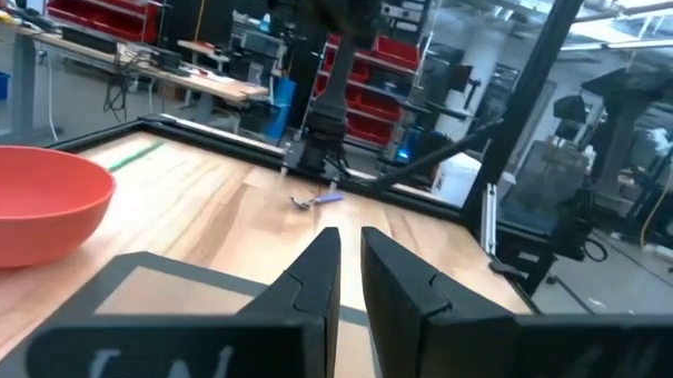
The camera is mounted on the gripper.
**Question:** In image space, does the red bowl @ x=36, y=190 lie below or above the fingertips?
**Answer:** The red bowl @ x=36, y=190 appears above the fingertips in the photo.

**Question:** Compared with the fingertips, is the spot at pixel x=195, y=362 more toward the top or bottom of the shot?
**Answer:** The spot at pixel x=195, y=362 is closer to the bottom edge than the fingertips.

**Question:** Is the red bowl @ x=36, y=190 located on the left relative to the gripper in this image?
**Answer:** Yes

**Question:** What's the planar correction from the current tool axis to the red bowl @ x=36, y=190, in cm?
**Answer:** The in-plane displacement from the gripper axis to the red bowl @ x=36, y=190 amounts to 31.1cm left and 8.0cm down.

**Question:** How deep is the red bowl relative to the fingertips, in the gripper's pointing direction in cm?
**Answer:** The red bowl lies ahead of the gripper tips, along the gripper axis, by 25.4cm.

